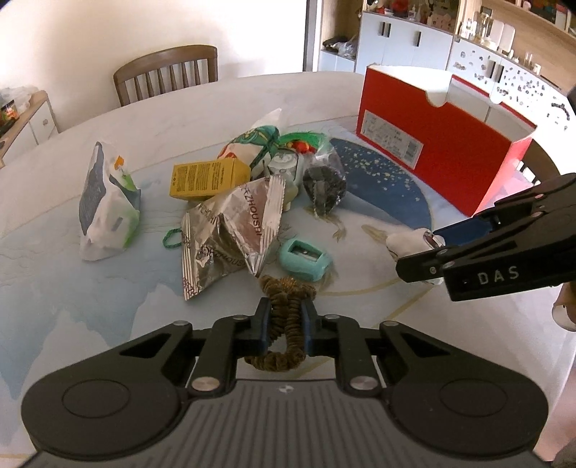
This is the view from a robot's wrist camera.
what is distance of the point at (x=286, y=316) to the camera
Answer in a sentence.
Looking through the camera, the point at (x=286, y=316) is about 14.3 centimetres away.
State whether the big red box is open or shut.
Open at the top
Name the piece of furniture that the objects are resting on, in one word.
Table
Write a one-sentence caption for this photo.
A black gripper reaches over a table holding a pile of assorted packets and small items, with a red box nearby.
